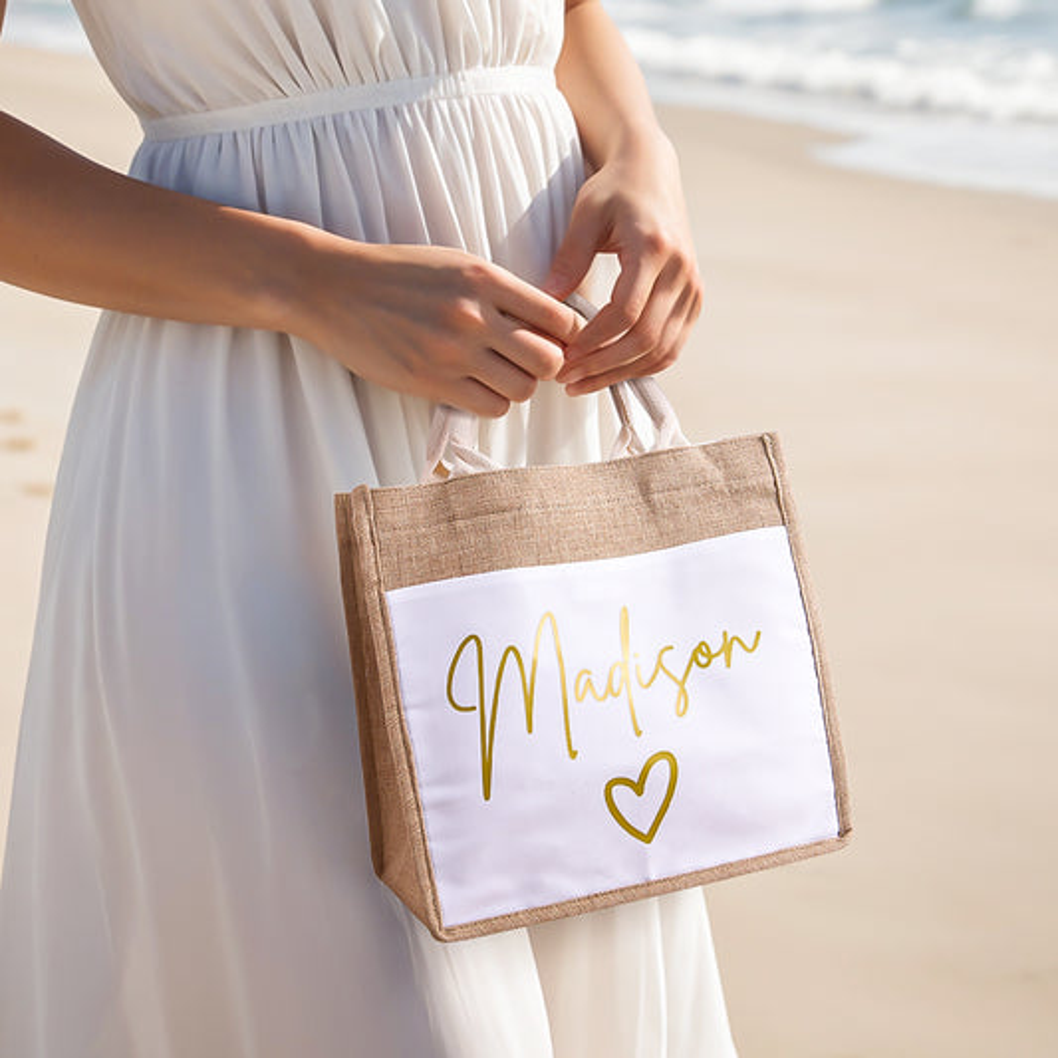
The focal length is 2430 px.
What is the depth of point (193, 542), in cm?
138.1
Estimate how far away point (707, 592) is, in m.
1.387
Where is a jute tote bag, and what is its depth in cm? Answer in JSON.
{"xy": [586, 671], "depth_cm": 134.1}
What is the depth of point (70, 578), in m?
1.418
